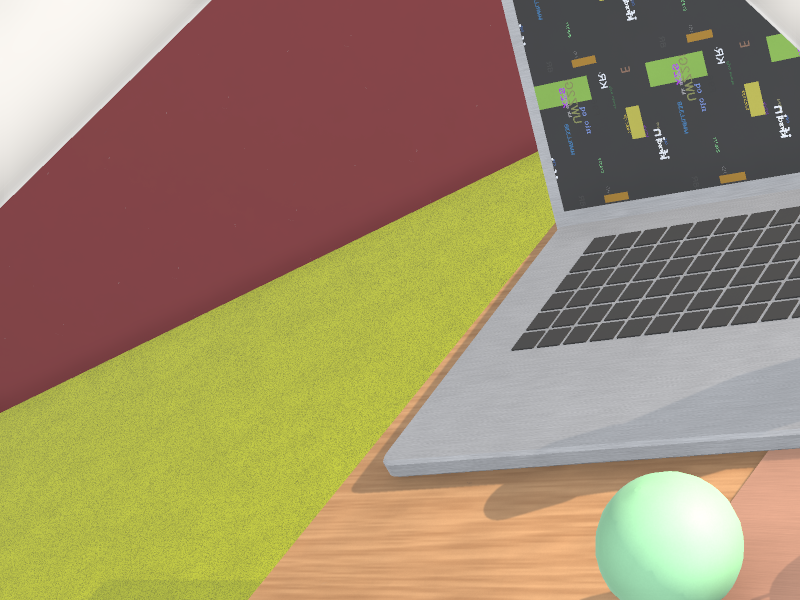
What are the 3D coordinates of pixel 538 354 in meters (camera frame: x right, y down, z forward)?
(0.079, 0.031, 1.287)

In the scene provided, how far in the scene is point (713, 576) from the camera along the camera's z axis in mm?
993

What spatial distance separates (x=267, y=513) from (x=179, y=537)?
15.7cm

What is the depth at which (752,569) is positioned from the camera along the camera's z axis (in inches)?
40.67

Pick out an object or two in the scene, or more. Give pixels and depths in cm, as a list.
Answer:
- ball (669, 540): 98.7 cm

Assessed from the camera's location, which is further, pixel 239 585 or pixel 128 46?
pixel 239 585

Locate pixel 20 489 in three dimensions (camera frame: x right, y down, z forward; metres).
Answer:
(-0.624, 0.311, 3.717)

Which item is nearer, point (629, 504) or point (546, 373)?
point (629, 504)

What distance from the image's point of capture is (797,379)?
1.127 meters

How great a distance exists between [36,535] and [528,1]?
2.309 m

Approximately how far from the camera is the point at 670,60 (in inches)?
52.49

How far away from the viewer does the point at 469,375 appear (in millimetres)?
1308

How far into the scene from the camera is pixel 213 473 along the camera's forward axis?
134.21 inches

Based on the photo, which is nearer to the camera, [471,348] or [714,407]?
[714,407]

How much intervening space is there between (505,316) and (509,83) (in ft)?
8.087

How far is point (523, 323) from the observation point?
52.35 inches

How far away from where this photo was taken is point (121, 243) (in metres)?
3.904

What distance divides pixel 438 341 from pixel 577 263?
205.1 cm
